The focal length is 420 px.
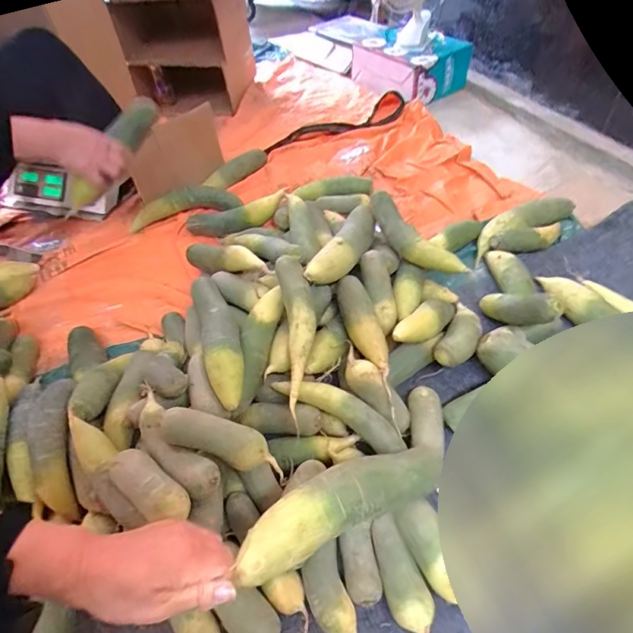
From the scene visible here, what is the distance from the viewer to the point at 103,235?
1.085 metres

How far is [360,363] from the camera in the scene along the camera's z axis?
645 mm

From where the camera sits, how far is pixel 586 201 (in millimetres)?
1069

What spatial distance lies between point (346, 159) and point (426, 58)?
489 mm

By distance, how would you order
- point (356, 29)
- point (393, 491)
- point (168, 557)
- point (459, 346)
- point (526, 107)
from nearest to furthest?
point (168, 557) → point (393, 491) → point (459, 346) → point (526, 107) → point (356, 29)

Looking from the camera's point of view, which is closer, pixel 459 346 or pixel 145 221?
pixel 459 346

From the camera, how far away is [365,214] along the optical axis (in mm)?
844

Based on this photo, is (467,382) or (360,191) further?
(360,191)

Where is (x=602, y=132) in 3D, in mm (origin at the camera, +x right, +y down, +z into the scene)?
(796, -513, 1180)

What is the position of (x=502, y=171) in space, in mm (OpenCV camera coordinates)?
(548, -429, 1250)

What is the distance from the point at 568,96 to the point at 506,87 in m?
0.261

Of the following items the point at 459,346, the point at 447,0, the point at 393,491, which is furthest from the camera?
the point at 447,0

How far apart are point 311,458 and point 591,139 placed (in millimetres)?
1206

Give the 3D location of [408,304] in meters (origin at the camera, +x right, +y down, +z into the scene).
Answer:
(0.168, -0.021, 0.772)

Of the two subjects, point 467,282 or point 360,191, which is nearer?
point 467,282

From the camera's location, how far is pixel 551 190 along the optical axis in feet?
3.618

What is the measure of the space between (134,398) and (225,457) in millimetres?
190

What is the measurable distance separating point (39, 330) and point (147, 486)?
1.819ft

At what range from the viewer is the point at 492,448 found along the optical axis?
0.620 metres

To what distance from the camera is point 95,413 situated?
60.7 cm

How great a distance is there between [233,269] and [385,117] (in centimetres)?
91.0

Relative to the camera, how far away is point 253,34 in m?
1.987

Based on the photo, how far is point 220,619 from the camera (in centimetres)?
49.3
